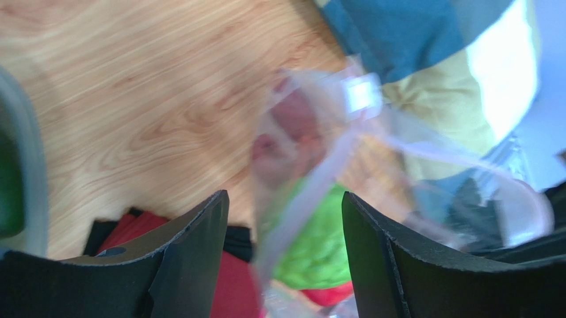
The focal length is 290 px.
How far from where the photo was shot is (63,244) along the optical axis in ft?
1.04

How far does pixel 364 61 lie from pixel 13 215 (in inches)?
18.47

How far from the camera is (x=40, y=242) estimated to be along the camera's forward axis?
249 mm

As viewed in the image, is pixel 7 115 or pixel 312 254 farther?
pixel 7 115

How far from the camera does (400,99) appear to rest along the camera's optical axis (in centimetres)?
47.1

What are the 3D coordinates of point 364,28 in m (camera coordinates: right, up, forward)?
(0.109, 0.189, 0.404)

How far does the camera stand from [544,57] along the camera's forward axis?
571 mm

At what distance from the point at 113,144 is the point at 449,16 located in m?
0.45

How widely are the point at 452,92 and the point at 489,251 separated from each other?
0.36 m

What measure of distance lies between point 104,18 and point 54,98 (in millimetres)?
107

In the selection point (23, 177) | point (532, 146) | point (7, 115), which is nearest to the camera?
point (7, 115)

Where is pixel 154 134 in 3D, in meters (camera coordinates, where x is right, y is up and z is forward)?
(-0.163, 0.033, 0.354)

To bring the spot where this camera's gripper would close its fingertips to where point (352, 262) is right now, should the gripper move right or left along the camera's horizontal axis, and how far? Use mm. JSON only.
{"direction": "right", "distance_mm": 29}

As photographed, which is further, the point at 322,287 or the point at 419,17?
the point at 419,17

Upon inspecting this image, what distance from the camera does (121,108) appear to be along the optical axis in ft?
1.10

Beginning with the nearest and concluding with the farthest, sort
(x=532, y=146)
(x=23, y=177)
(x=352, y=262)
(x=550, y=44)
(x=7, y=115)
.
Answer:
(x=352, y=262), (x=7, y=115), (x=23, y=177), (x=550, y=44), (x=532, y=146)

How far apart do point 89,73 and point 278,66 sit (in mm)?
239

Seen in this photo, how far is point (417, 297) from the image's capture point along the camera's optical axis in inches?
2.47

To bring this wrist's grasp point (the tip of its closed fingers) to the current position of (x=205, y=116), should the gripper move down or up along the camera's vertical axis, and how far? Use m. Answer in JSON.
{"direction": "up", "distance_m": 0.079}

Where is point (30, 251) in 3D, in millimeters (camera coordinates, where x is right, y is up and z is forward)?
(-221, -77, 245)

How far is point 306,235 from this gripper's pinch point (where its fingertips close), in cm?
3.2

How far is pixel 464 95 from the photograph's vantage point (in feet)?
1.41

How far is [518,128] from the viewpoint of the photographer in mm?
709

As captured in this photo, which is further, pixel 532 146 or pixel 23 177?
pixel 532 146

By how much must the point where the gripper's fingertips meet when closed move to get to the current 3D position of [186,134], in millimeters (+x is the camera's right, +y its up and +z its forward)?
(-129, 54, 222)

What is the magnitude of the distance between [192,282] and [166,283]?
21 mm

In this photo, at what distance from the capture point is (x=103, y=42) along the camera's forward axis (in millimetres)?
326
